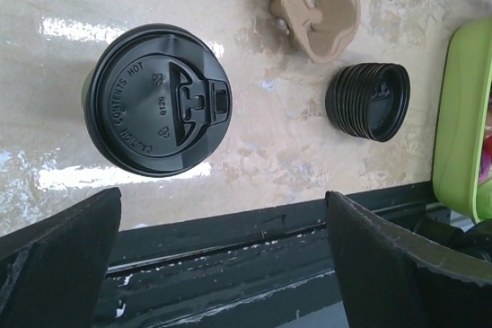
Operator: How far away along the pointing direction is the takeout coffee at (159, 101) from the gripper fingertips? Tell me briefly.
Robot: The takeout coffee at (159, 101) is 6.9 cm ahead.
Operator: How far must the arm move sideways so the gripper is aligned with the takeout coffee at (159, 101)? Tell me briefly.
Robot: 3.8 cm to the left to line up with the takeout coffee at (159, 101).
